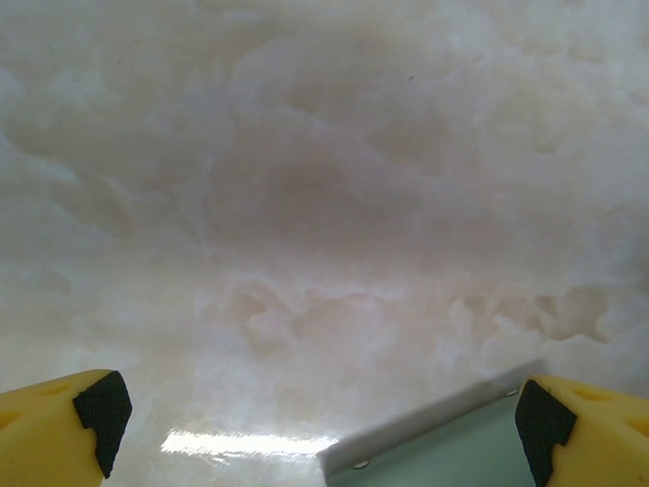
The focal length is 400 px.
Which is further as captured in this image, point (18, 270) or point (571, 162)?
point (571, 162)

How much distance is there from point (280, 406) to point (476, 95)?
0.496ft

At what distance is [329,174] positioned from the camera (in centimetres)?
15.7

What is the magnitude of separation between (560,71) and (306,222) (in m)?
0.133

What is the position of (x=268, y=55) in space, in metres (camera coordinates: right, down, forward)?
(-0.019, -0.072, 0.149)

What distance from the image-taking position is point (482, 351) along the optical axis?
17.5 centimetres

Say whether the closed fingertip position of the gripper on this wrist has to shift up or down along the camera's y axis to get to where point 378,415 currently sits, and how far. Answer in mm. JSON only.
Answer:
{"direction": "down", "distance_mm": 36}

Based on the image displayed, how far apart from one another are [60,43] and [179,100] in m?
0.043

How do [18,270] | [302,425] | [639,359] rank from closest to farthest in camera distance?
1. [18,270]
2. [302,425]
3. [639,359]

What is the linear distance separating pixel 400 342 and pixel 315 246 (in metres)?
0.054

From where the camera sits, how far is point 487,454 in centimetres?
16.2

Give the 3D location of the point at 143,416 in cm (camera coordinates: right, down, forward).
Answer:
(-6.5, 6.3, 14.7)

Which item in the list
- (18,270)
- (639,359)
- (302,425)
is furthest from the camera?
(639,359)

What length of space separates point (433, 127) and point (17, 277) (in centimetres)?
16.5

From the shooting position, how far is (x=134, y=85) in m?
0.140

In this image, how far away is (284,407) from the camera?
0.517ft

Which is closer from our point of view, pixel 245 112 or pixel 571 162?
pixel 245 112

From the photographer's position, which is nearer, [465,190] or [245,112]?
[245,112]

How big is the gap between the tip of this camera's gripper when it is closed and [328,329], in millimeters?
66

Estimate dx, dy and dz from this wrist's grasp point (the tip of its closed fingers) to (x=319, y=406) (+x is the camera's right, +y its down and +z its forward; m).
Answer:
(0.000, 0.030, 0.067)

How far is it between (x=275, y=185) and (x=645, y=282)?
0.184 m

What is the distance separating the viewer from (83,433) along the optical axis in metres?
0.078

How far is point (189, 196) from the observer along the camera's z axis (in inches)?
5.75

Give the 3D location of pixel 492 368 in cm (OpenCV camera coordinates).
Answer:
(7.8, 5.4, 17.6)

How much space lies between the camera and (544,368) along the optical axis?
0.597 feet

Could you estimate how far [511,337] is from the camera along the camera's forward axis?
0.178 metres

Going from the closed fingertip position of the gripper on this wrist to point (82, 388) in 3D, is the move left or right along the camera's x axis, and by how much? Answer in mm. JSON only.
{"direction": "left", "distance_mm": 48}
